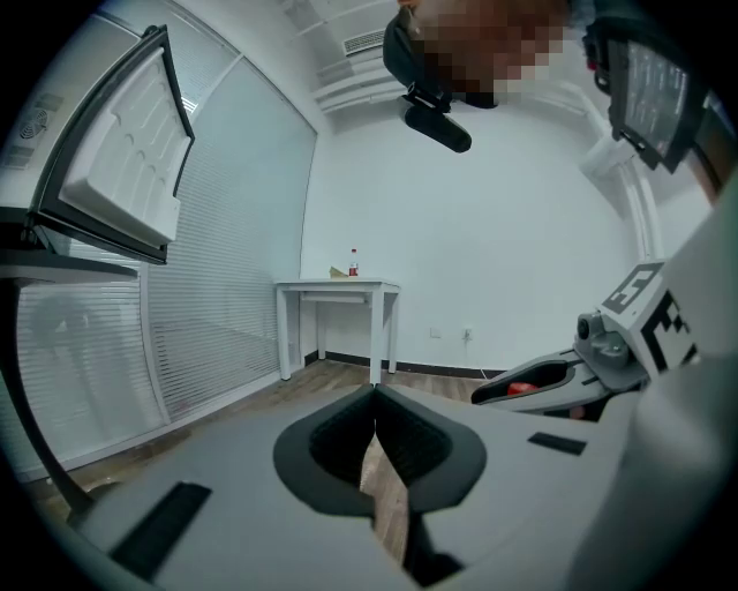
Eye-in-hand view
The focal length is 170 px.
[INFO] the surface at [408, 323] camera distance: 141.3 cm
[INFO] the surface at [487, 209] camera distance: 120.1 cm
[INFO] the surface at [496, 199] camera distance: 117.2 cm
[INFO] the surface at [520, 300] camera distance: 116.0 cm
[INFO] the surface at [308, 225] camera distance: 141.8 cm
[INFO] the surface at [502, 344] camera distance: 120.6 cm
